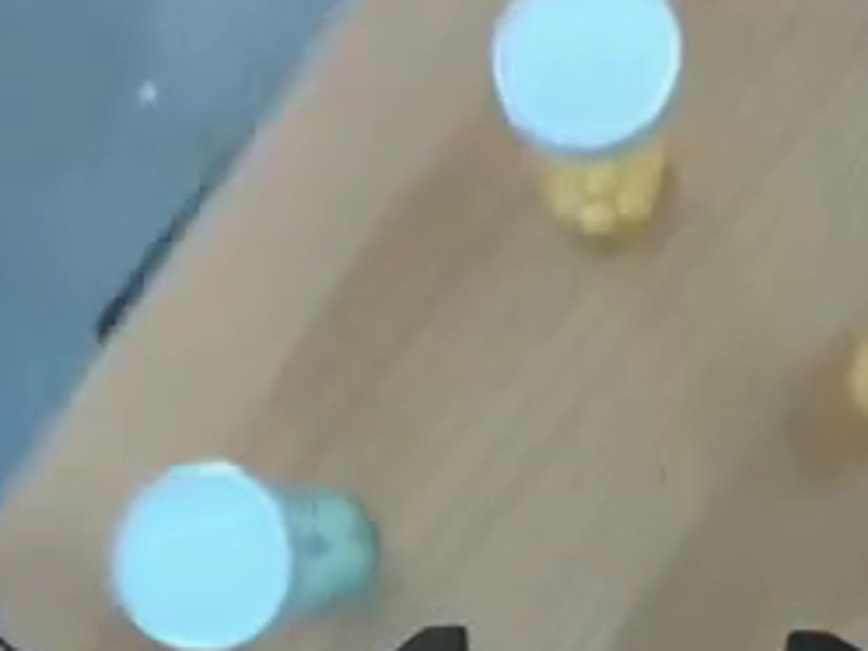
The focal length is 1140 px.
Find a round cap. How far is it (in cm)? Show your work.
Location: (586, 47)
Edges: (495, 57), (680, 57)
Size in the image = 680 − 495 = 185 px
Actual size ≈ 2.6 cm
Depth = focal length × actual size / size in the image = 1140 × 2.6 / 185 = 16.0 cm
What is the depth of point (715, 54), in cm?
21.7
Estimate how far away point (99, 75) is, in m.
1.256
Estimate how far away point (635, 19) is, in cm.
15.7
